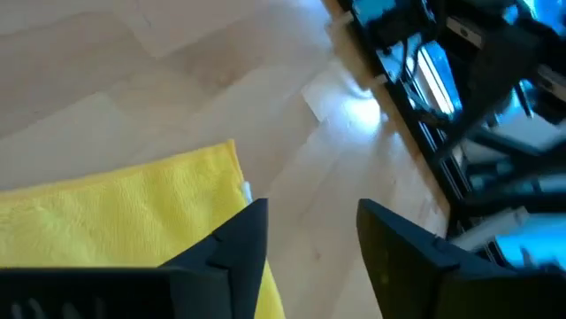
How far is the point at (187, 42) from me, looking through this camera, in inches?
9.6 in
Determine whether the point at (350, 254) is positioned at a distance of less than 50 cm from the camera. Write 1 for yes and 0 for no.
1
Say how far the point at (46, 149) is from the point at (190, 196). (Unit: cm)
9.2 cm
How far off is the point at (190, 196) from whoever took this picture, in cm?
21.8 cm
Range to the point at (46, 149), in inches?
6.5 in
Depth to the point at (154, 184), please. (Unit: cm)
20.2 cm
